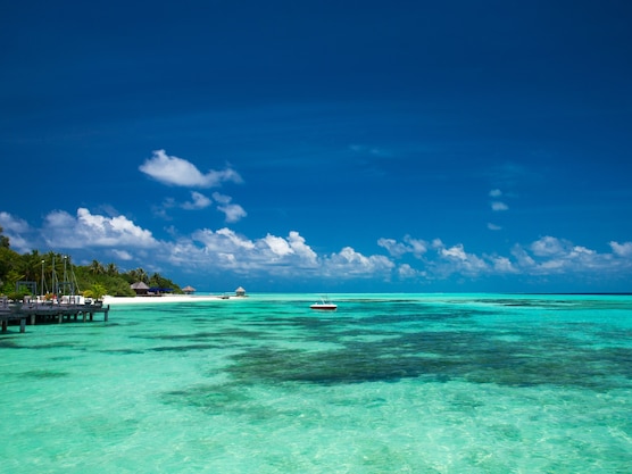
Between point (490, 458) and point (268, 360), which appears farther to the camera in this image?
point (268, 360)

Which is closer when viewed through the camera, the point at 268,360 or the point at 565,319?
the point at 268,360

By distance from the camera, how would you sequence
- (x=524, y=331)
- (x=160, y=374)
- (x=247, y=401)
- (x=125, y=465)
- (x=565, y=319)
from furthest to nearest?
(x=565, y=319), (x=524, y=331), (x=160, y=374), (x=247, y=401), (x=125, y=465)

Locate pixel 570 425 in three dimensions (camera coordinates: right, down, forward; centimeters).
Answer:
(555, 413, 1083)

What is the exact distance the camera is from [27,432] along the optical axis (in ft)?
34.8

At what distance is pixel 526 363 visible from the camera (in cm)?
1936

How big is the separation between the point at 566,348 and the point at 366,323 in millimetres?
18941

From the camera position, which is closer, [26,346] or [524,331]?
[26,346]

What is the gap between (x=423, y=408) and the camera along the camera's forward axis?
1241cm

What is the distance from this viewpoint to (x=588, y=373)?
55.7 feet

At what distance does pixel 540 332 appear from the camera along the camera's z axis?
3304 centimetres

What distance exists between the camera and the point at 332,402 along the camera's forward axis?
12913 mm

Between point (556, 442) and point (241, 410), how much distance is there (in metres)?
6.92

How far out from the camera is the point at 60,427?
10.9m

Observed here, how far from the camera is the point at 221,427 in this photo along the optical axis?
10724 millimetres

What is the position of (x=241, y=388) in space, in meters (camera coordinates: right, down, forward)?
(-2.16, 4.41, 14.67)

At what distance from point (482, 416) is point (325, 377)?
5876 millimetres

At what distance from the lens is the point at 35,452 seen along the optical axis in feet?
30.9

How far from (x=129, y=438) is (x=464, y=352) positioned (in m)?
16.1

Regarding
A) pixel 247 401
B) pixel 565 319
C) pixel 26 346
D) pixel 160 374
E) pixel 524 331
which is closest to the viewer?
pixel 247 401

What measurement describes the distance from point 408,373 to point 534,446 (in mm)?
7643

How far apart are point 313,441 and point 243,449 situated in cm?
140

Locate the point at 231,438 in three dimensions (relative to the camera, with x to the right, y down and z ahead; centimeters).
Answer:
(-169, 404, 1010)
